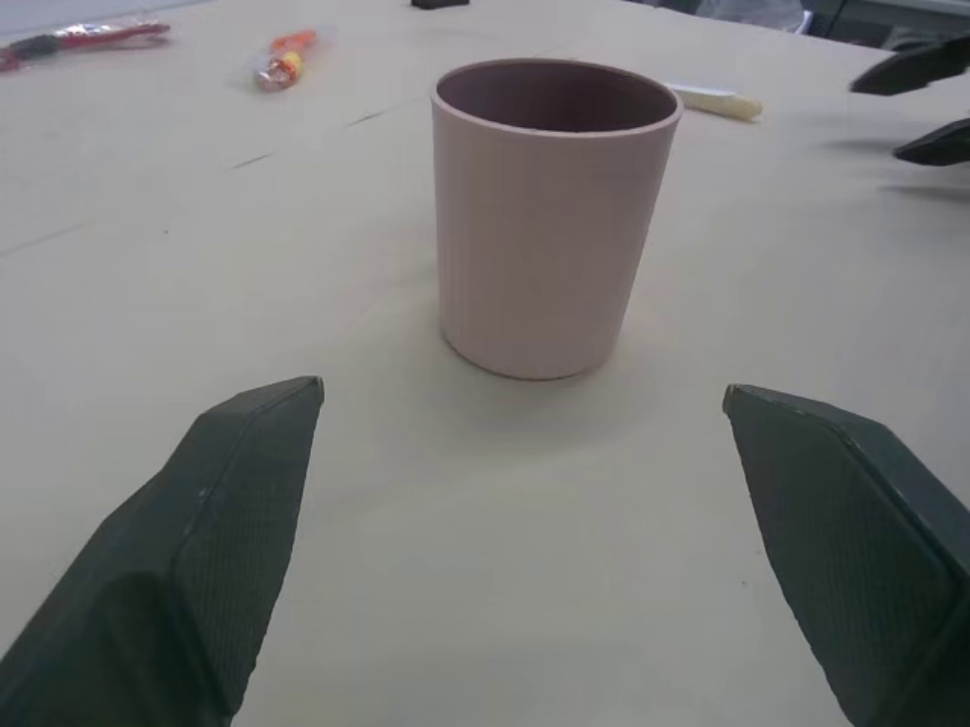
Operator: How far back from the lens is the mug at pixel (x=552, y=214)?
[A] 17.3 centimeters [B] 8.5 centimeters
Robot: A
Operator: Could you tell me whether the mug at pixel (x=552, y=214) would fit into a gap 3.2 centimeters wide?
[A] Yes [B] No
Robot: B
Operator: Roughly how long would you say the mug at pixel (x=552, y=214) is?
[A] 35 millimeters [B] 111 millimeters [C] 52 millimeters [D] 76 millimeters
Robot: B
